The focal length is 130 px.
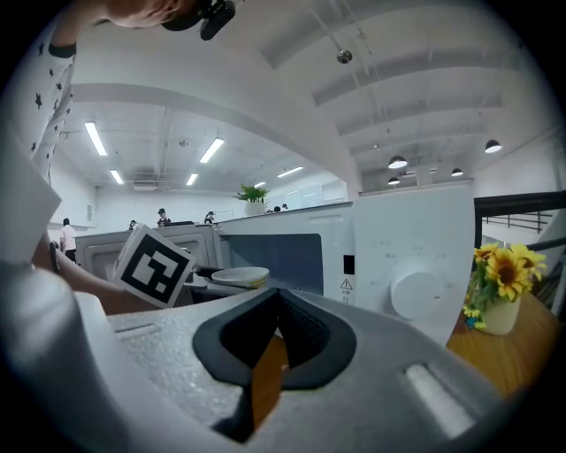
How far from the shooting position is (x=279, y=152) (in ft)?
16.19

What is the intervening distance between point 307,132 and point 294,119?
395mm

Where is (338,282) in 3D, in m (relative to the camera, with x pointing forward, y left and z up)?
(0.147, -0.072, -0.072)

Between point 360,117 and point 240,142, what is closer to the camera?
point 360,117

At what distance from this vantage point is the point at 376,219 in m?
0.09

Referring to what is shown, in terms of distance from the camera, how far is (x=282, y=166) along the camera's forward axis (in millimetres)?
5756

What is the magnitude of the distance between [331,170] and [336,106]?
5.575ft

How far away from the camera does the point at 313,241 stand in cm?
43.2

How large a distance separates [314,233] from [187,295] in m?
0.17

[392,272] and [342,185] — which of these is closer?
[392,272]

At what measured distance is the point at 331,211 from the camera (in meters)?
0.15

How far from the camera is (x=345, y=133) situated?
348.9cm

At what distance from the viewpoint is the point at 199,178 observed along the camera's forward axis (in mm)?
5384

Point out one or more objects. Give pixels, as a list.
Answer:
- bowl (241, 276)
- control knob (416, 291)

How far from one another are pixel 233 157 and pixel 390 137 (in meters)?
5.79

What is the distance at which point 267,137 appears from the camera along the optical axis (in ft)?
5.61

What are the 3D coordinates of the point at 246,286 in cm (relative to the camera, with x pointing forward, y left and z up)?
(17.7, 4.6, -8.9)

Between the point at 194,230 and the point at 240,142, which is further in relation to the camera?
the point at 240,142
